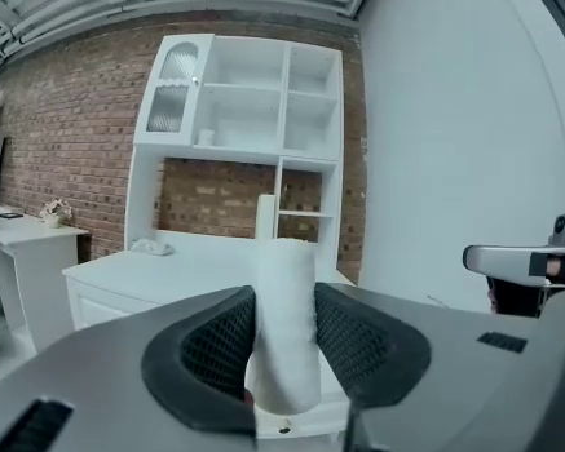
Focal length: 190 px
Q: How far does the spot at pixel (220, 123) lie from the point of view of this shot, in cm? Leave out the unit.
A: 96.7
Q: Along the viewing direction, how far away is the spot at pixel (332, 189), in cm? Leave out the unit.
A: 90.6
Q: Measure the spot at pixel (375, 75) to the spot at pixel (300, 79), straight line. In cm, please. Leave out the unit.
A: 52.1
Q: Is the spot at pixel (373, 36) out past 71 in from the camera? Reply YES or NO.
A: NO
